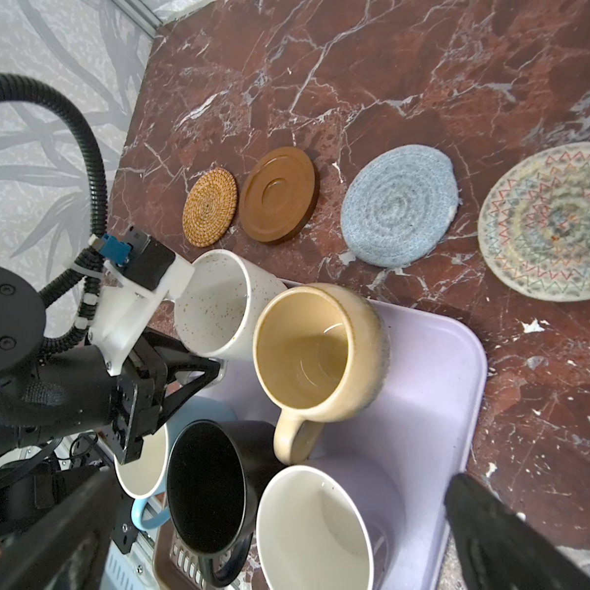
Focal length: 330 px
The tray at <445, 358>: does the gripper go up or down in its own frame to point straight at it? down
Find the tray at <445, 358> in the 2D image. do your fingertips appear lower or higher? lower
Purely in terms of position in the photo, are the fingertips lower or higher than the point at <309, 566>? higher
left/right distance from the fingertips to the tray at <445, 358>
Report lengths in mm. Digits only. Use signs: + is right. 137
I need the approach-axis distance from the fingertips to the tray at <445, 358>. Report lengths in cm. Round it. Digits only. 15
